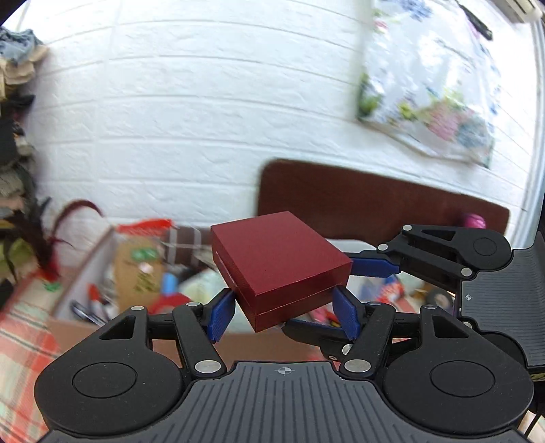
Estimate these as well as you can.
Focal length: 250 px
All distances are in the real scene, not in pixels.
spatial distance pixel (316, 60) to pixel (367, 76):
98mm
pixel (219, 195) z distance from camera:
453mm
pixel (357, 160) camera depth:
484mm
